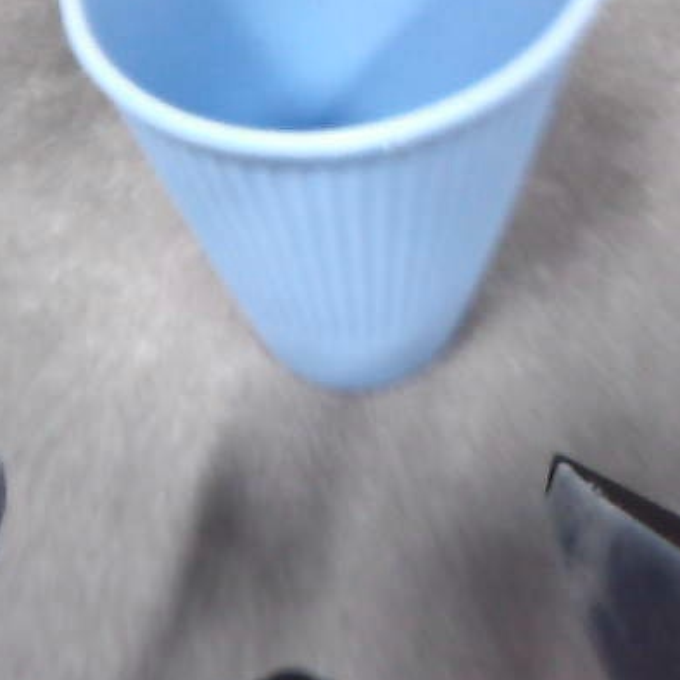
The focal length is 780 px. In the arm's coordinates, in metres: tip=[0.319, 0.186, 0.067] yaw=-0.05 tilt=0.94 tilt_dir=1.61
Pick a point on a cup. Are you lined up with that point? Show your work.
Cup: at (344, 138)
Spot straight below the gripper: (300, 556)
Gap right in the picture ~ 0.014 m
Gap up in the picture ~ 0.024 m
Picture right, in the arm's axes = (cos(yaw), sin(yaw)) = (cos(-0.05), sin(-0.05)) = (0.999, -0.050)
Picture up, in the arm's axes = (-sin(yaw), cos(yaw)) = (0.050, 0.999)
Move = gap right * picture right + gap up * picture up = 0.014 * (0.999, -0.050) + 0.024 * (0.050, 0.999) = (0.015, 0.023) m
Target = tip + move = (0.319, 0.186) + (0.015, 0.023) = (0.334, 0.209) m
Length of the move = sqrt(0.015**2 + 0.023**2) = 0.027 m
Lined up (within 0.02 m)? 0.027 >= 0.02, so no
